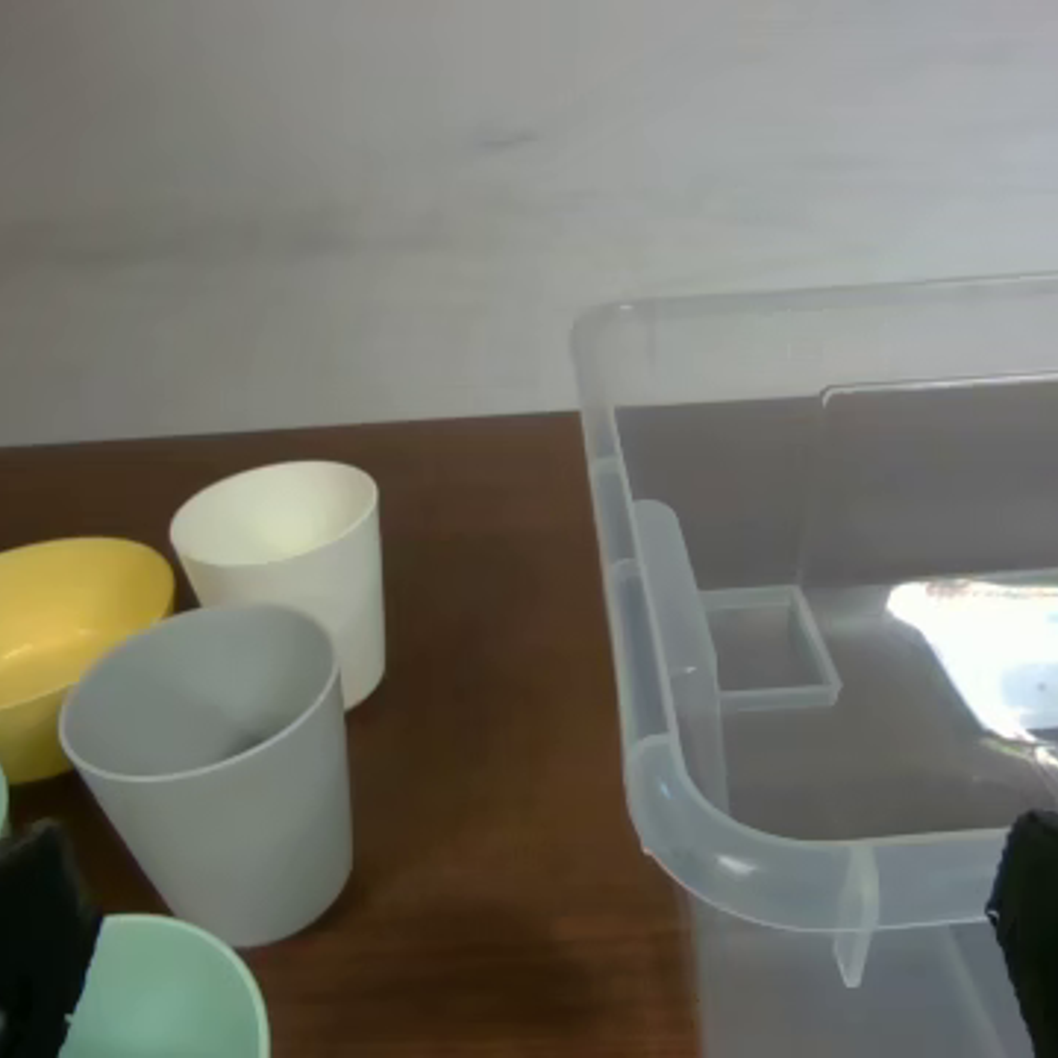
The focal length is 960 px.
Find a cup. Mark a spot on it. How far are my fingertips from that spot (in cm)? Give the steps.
Where the fingertips would meet: pixel (544, 869), depth ≈ 9.5 cm
Cup: pixel (277, 530), depth ≈ 37.8 cm
Ahead = object depth - fingertip depth = 37.8 - 9.5 = 28.3 cm
Right of the fingertips ≈ -10.8 cm
Down from the fingertips ≈ -3.4 cm
Straight-line distance = sqrt(ahead^2 + right^2 + down^2) = sqrt(28.3^2 + (-10.8)^2 + (-3.4)^2) = 30.5 cm
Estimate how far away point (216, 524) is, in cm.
36.3
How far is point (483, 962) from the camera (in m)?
0.280
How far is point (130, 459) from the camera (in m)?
0.625
